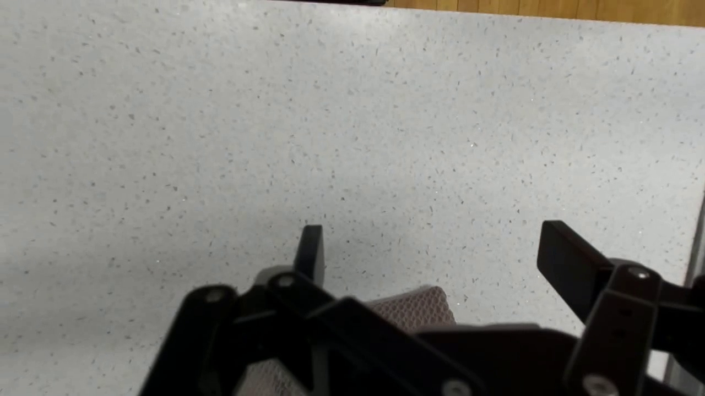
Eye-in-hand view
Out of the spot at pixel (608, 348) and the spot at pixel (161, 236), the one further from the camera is the spot at pixel (161, 236).
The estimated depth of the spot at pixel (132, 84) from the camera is 25.1cm.
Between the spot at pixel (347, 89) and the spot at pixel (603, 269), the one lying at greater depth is the spot at pixel (347, 89).
